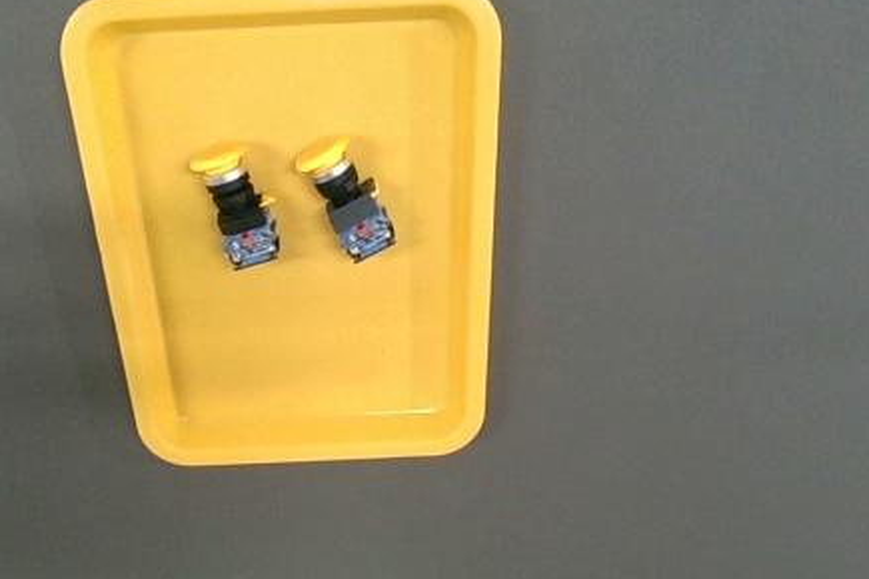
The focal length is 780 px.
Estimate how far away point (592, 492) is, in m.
0.662
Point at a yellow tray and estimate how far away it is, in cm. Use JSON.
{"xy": [308, 356], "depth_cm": 59.5}
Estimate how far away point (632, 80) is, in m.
0.500
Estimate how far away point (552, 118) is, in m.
0.512
